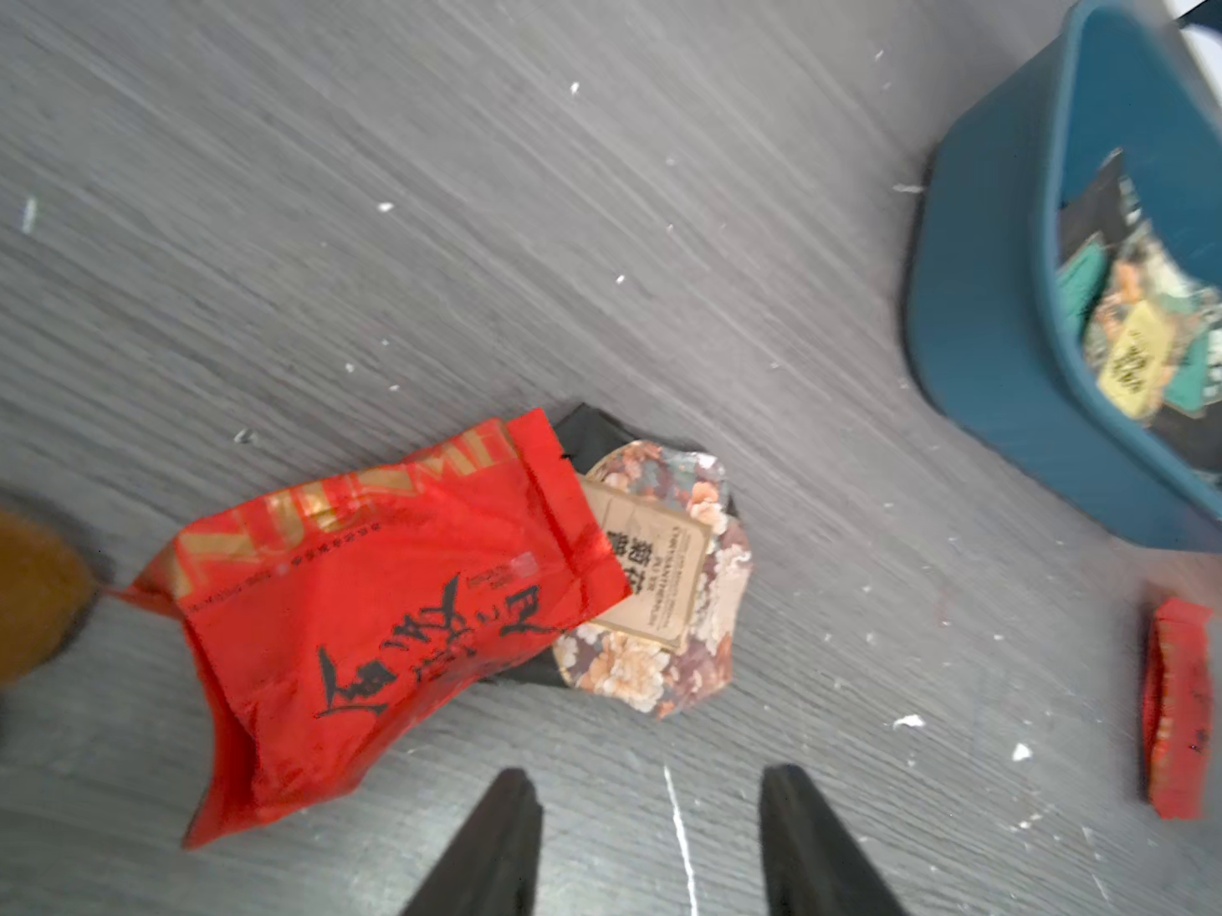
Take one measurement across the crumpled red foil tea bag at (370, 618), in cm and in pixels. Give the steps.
Real size ≈ 5.2 cm
Opposite edges: (318, 481), (412, 727)
Size in pixels = √((412 − 318)² + (727 − 481)²) = 263 px
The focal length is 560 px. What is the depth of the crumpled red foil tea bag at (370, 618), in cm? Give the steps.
Depth = focal length × real size / size in pixels = 560 × 5.2 / 263 = 11.1 cm
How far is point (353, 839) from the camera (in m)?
0.132
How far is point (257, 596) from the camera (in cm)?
10.5
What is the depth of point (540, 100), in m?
0.173
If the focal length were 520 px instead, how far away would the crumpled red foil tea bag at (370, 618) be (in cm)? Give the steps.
Depth = focal length × real size / size in pixels = 520 × 5.2 / 263 = 10.3 cm
